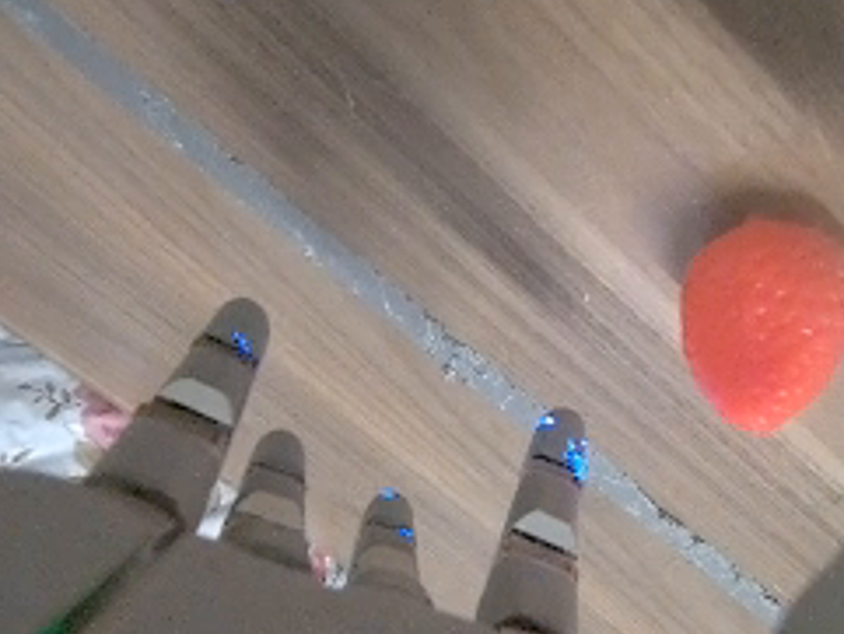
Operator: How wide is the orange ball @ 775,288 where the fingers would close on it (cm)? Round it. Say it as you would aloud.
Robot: four centimetres
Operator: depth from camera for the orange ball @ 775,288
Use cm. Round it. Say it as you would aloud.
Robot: seventeen centimetres
